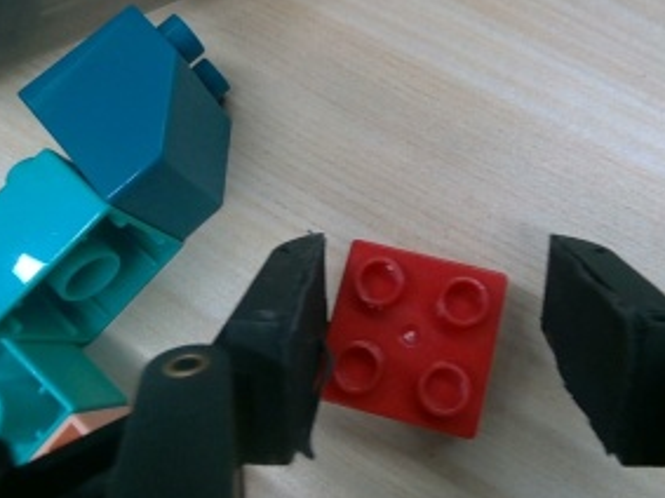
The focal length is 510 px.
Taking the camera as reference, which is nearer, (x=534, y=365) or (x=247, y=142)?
(x=534, y=365)

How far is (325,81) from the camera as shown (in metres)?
0.13

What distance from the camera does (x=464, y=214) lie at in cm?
11.9

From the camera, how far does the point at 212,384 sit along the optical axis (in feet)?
0.21

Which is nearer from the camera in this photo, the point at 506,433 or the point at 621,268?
the point at 621,268

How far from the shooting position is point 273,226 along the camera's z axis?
126mm

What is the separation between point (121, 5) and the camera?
135 mm

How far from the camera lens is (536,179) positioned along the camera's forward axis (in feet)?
0.39

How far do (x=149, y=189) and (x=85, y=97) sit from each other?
0.071ft

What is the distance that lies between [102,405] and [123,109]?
5.9 cm

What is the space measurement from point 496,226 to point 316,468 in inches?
2.66

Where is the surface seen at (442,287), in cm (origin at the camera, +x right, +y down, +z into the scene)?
(2.0, 0.7, 8.9)

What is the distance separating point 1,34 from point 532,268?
13.8 cm

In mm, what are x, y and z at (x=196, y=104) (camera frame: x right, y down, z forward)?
(-29, -31, 113)

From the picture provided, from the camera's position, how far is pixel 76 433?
0.10 meters

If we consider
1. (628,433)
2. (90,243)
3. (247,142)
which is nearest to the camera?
(628,433)

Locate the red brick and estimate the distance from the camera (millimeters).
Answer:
[417, 337], 89 millimeters

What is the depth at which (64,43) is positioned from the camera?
14.1 cm
